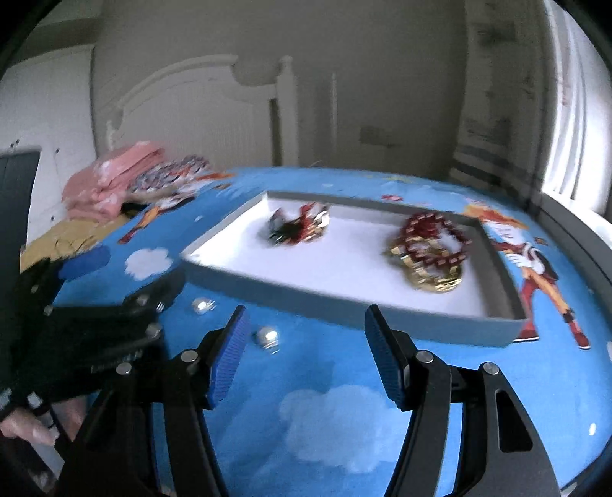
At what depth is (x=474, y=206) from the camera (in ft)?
1.176

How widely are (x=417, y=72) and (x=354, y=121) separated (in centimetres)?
36.3

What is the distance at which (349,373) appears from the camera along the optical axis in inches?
5.26

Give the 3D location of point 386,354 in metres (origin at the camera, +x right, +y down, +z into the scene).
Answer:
(0.030, 0.039, 0.081)

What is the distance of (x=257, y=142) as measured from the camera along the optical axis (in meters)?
0.983

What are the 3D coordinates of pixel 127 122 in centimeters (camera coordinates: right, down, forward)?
(-122.0, -88.4, 105.8)

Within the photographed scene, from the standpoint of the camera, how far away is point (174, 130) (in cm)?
103.2

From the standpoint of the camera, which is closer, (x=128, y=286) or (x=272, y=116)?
(x=128, y=286)

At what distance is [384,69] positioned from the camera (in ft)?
2.287

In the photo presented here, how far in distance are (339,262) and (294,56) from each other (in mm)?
993

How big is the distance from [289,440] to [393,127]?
1.023 m

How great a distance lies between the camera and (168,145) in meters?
1.086

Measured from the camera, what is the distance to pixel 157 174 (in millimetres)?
742

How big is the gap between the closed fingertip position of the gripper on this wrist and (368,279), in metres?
0.094

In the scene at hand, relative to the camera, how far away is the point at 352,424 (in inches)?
4.13

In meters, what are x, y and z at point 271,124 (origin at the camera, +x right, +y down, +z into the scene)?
(-0.157, -0.563, 0.917)

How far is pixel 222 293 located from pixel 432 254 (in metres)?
0.204

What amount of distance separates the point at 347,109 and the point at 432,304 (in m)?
0.920

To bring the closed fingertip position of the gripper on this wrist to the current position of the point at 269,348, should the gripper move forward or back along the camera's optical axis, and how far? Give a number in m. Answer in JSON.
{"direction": "forward", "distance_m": 0.023}

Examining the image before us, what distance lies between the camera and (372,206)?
28.4 cm

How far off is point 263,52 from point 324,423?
3.922 feet

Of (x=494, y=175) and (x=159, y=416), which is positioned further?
(x=494, y=175)

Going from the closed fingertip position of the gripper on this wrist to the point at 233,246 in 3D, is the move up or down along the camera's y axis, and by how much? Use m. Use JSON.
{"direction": "up", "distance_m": 0.044}

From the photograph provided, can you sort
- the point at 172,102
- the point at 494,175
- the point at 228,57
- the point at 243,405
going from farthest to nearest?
the point at 172,102
the point at 228,57
the point at 494,175
the point at 243,405

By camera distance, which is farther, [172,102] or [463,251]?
[172,102]

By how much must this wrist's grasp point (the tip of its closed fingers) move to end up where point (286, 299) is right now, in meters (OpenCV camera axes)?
(-0.016, -0.003, 0.038)

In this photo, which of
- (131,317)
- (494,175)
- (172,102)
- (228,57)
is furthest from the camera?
(172,102)
